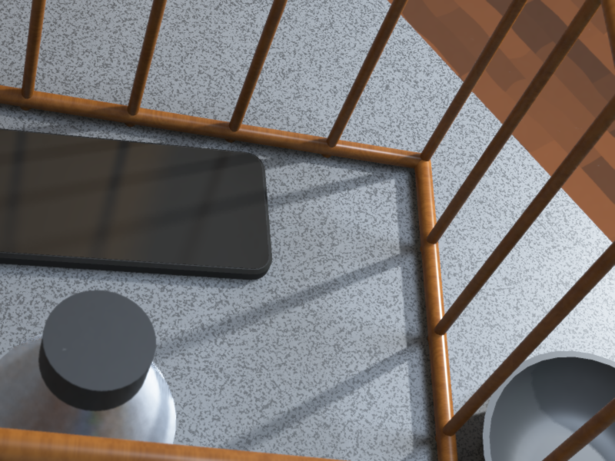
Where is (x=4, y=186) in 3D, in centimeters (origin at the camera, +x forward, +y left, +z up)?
(51.4, 13.3, 1.9)

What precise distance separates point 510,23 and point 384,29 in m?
0.05

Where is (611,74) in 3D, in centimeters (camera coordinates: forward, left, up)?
(178.9, -46.3, 23.8)

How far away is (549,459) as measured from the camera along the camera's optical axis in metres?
0.41

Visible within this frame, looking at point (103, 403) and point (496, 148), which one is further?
point (496, 148)

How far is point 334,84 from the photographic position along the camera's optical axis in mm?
611

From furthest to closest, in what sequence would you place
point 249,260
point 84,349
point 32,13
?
point 249,260
point 32,13
point 84,349

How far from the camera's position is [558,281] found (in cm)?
58.1

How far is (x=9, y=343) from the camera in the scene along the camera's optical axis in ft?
1.59

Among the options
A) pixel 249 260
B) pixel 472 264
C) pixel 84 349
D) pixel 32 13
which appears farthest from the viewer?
pixel 472 264

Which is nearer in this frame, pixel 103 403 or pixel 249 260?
pixel 103 403

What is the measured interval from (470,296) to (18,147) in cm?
21.1

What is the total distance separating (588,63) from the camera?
1.79 m

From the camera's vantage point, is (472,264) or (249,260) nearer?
(249,260)

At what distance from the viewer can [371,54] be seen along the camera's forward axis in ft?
1.71

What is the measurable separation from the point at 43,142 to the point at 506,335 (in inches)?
9.17

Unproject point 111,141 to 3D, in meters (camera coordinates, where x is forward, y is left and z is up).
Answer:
(0.543, 0.090, 0.041)

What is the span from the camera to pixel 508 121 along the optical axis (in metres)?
0.48

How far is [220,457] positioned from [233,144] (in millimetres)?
310

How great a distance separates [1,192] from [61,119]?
5.6cm

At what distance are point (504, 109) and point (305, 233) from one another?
117.9 centimetres

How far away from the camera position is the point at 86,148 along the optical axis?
1.761ft

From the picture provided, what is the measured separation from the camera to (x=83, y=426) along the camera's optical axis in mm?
322
